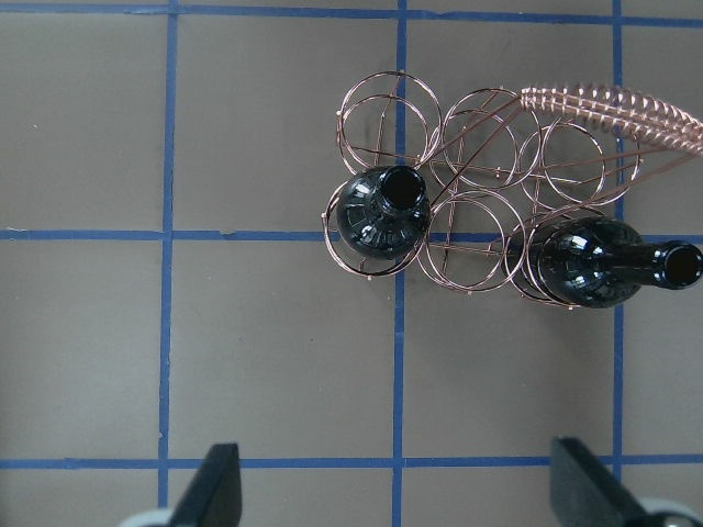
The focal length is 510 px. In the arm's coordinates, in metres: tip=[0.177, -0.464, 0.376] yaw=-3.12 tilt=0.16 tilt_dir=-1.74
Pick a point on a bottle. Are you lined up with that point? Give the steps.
Bottle: at (385, 203)
Where the gripper would land: (356, 341)
Offset right in the picture ~ 0.009 m
Offset up in the picture ~ 0.101 m
Picture right, in the arm's axes = (cos(yaw), sin(yaw)) = (cos(-3.12), sin(-3.12)) = (-1.000, -0.022)
Picture up, in the arm's axes = (-sin(yaw), cos(yaw)) = (0.022, -1.000)
Move = offset right * picture right + offset up * picture up = 0.009 * (-1.000, -0.022) + 0.101 * (0.022, -1.000) = (-0.007, -0.101) m
Target = tip + move = (0.177, -0.464) + (-0.007, -0.101) = (0.170, -0.565) m
Distance to move = sqrt((-0.007)**2 + (-0.101)**2) = 0.101 m
Lined up (within 0.02 m)? 0.101 >= 0.02, so no
